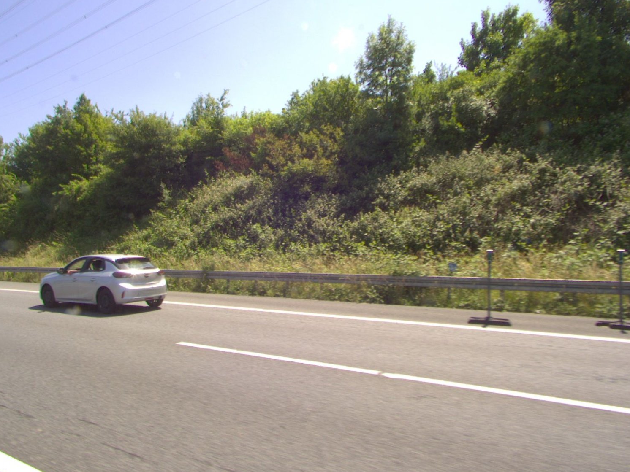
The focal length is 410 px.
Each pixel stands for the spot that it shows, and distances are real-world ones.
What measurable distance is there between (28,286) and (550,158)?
74.9ft

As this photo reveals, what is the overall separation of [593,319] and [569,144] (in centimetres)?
1122

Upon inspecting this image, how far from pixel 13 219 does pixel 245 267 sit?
2961cm

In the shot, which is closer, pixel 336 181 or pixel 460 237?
pixel 460 237

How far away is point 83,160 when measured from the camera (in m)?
32.9

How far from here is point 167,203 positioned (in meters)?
25.9

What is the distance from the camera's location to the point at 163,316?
31.2 ft

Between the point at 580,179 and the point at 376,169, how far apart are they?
29.5 feet

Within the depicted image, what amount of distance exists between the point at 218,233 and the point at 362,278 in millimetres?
10168

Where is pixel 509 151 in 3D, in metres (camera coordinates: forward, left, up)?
(19.74, -8.75, 3.68)

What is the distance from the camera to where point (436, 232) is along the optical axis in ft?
52.9

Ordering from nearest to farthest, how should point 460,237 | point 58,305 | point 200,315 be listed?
1. point 200,315
2. point 58,305
3. point 460,237

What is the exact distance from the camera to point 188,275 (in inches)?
646

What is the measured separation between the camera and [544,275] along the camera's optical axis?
1170cm

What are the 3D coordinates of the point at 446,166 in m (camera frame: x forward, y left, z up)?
(19.38, -5.88, 3.00)

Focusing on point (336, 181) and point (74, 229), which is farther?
point (74, 229)

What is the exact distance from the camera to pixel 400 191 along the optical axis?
19873mm

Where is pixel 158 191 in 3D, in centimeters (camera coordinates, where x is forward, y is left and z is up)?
(2807, 1084, 296)

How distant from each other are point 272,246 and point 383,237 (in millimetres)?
4721

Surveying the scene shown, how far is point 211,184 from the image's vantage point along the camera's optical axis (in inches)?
1008

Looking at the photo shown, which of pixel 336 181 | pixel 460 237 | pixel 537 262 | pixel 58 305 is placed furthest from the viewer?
pixel 336 181

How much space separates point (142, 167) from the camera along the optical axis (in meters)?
27.6
